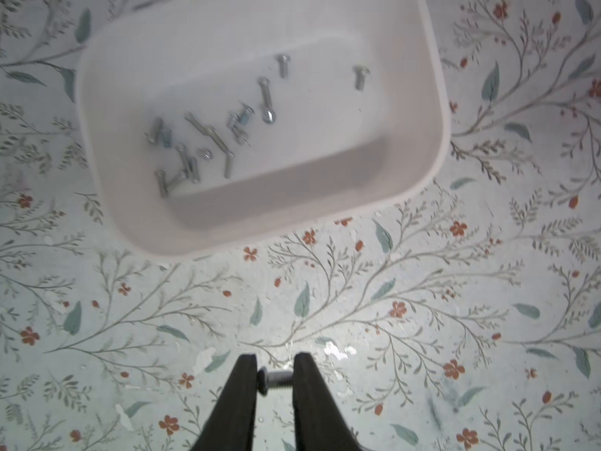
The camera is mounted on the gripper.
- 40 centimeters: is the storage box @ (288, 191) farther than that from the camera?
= no
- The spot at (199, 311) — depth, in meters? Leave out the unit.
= 0.235
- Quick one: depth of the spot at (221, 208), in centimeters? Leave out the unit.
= 22.9
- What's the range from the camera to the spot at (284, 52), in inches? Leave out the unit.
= 8.7
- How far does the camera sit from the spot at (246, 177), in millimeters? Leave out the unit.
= 228
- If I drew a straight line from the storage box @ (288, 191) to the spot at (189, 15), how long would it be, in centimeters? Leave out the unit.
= 14.1
